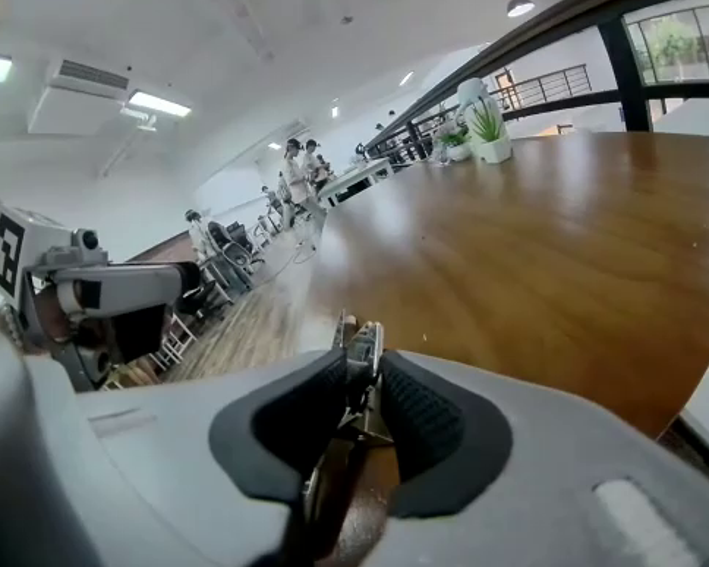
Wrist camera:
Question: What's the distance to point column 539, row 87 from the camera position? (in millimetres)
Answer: 2707 millimetres

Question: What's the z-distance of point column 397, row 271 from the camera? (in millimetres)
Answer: 241 millimetres

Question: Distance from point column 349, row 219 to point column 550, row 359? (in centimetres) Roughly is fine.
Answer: 54 centimetres

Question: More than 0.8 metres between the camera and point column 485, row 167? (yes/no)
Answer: no

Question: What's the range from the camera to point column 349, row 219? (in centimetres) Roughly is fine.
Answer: 57 centimetres

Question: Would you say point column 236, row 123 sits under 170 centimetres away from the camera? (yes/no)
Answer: no

